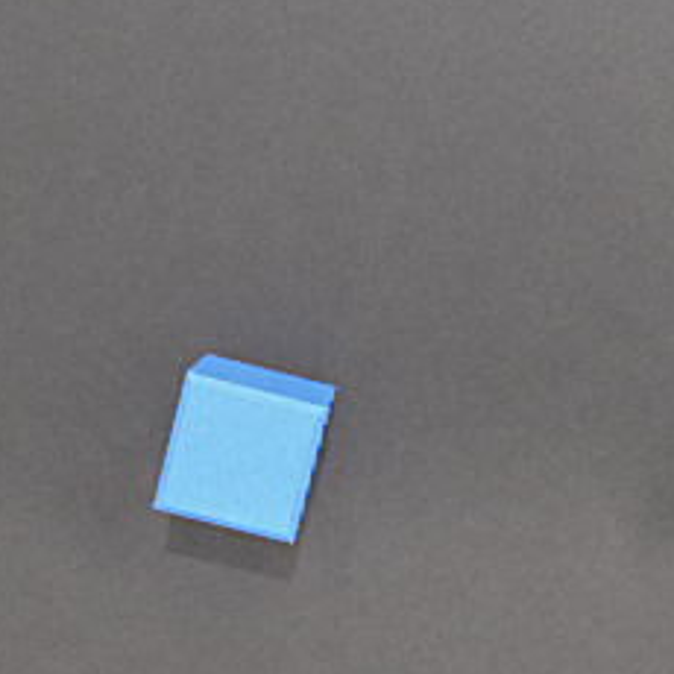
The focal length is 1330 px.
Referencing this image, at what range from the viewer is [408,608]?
0.764ft

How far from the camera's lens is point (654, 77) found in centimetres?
21.9

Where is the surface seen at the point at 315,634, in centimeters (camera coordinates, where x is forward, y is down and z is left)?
(23.4, 5.2, 0.4)

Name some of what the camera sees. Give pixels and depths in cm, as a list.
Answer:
- cube [244, 446]: 20.8 cm

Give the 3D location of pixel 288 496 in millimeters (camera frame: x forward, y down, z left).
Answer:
(209, 25, 7)

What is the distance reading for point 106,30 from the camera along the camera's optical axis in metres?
0.224

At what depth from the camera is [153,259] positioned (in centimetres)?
22.8

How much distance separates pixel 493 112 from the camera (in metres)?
0.221

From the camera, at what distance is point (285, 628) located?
0.770ft

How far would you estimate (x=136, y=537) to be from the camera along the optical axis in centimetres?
23.4

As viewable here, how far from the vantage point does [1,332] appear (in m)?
0.231
